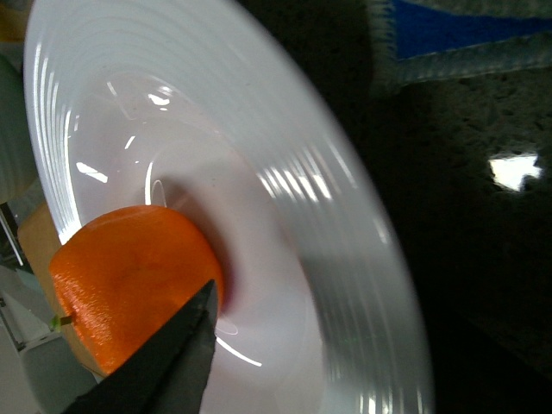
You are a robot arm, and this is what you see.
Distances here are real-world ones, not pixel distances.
1. Compute the norm of the vector from the point at <289, 264> to the point at <251, 280>.
2.6 centimetres
2. Depth estimate for the point at <70, 189>, please.
18.5 centimetres
3. what is distance between the point at <335, 241> and the point at <95, 101>
12.4 centimetres
4. Please report the distance between the lens and the point at <251, 280>.
14.3 centimetres
5. For this image, determine the depth of the point at <289, 264>.
12.4 centimetres
6. Camera-wise, the point at <95, 101> or the point at <335, 241>, which is closer?
The point at <335, 241>
7. Estimate how far from the lens the point at <345, 177> is.
6.3 centimetres
8. How far does the camera sit from the point at <247, 153>?
8.0 centimetres
